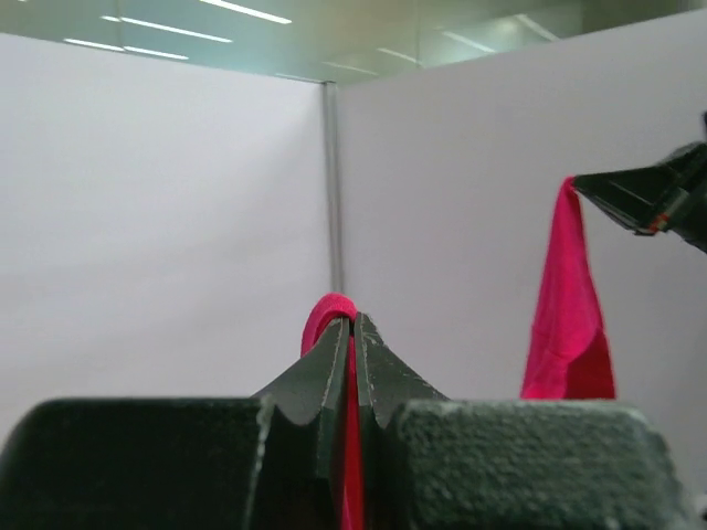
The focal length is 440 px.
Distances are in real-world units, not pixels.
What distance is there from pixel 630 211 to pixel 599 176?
0.048 meters

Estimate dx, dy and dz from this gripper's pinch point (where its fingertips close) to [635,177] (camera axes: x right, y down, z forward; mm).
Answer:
(291, -115, 293)

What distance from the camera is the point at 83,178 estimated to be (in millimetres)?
740

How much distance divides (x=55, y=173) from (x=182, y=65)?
315mm

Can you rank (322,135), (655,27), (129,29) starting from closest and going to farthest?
(655,27)
(129,29)
(322,135)

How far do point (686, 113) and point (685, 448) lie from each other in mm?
588

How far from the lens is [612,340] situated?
0.821 m

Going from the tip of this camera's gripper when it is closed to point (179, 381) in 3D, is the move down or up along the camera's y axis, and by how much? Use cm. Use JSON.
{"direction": "down", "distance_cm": 22.2}

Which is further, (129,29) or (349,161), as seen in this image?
(349,161)

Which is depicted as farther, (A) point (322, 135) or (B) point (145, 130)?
(A) point (322, 135)

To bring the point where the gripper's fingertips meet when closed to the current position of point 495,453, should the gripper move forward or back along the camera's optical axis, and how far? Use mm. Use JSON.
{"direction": "back", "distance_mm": 118}

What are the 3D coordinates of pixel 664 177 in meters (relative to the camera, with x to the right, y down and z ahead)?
(0.312, -0.096, 0.432)

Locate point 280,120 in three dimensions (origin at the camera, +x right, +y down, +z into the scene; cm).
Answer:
(-17.9, -36.0, 102.9)

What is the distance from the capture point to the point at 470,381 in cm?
107.0

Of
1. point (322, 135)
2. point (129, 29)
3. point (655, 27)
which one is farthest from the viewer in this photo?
point (322, 135)

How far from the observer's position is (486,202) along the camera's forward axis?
0.952 metres

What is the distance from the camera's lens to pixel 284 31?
1.224 metres

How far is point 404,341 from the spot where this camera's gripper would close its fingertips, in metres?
1.052

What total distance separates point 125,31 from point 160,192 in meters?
0.347

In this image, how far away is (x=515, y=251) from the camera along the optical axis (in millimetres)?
933

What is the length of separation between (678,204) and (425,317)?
731 millimetres

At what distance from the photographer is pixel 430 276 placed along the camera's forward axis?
1084mm

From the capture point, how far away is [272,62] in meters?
1.203

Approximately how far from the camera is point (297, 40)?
1277 millimetres

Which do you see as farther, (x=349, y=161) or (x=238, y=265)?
(x=349, y=161)

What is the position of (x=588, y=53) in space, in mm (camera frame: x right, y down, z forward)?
(422, -395, 776)

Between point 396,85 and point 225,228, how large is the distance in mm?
531
